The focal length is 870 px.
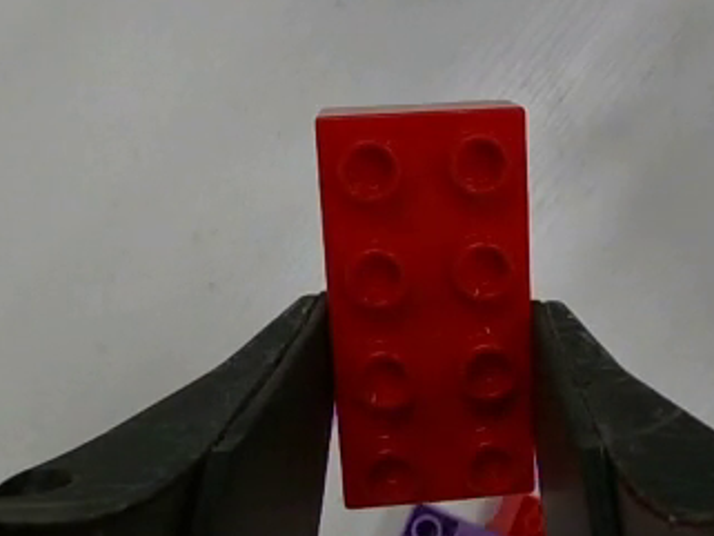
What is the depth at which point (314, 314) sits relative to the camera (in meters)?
0.137

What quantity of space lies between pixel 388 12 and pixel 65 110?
135 mm

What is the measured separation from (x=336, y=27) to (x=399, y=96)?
4.1 cm

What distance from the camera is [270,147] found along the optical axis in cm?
34.2

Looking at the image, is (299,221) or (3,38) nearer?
(299,221)

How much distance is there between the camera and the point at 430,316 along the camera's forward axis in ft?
0.426

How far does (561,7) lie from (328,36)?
3.73 inches

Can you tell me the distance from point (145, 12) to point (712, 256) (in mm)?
247

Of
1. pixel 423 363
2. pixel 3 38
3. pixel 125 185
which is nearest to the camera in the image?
pixel 423 363

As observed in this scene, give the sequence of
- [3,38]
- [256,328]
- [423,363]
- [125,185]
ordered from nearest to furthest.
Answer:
[423,363] → [256,328] → [125,185] → [3,38]

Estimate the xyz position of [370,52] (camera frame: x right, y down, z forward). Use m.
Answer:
(0.006, -0.086, 0.346)

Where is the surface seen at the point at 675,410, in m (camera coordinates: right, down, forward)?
(0.034, 0.015, 0.091)

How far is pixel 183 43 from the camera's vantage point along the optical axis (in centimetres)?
36.0

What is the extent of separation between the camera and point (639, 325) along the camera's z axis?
30.1 centimetres

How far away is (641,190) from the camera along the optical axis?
1.030 feet

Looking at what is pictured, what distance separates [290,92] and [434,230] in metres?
0.232

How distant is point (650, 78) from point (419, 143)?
232mm

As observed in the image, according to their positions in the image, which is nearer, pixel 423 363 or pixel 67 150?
pixel 423 363

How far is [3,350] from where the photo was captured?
337 mm

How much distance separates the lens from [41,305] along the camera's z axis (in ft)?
1.114

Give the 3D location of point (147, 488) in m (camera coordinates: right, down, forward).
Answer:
(-0.017, 0.018, 0.075)

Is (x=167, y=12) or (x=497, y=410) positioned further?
(x=167, y=12)

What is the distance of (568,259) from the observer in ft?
1.023
